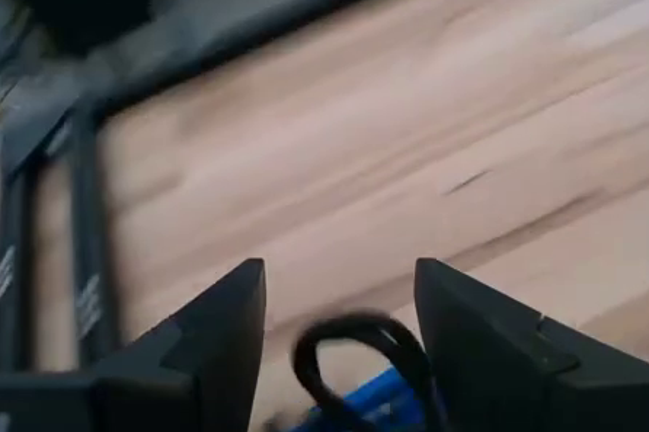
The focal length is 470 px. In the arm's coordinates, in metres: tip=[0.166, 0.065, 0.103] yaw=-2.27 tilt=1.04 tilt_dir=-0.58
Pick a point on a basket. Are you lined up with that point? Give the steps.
Basket: at (364, 409)
Where the gripper would land if it went straight down: (370, 376)
Error right in the picture ~ -0.002 m
Error up in the picture ~ -0.010 m
Picture right, in the arm's axes = (cos(yaw), sin(yaw)) = (cos(-2.27), sin(-2.27)) = (-0.644, -0.765)
Picture up, in the arm's axes = (-sin(yaw), cos(yaw)) = (0.765, -0.644)
Move = error right * picture right + error up * picture up = -0.002 * (-0.644, -0.765) + (-0.010) * (0.765, -0.644) = (-0.006, 0.008) m
Goal = tip + move = (0.166, 0.065) + (-0.006, 0.008) = (0.160, 0.073) m
Length of the move = sqrt((-0.006)**2 + 0.008**2) = 0.010 m
Lined up (within 0.02 m)? 0.010 < 0.02, so yes
